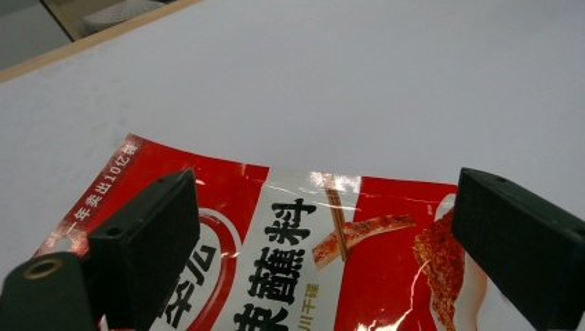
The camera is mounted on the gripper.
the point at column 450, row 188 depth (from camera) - 157mm
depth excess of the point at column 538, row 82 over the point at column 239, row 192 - 32mm
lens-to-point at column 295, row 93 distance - 242mm
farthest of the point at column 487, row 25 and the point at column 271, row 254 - The point at column 487, row 25
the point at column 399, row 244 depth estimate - 137mm
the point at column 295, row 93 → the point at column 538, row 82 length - 177mm
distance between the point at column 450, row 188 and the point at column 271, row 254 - 100mm
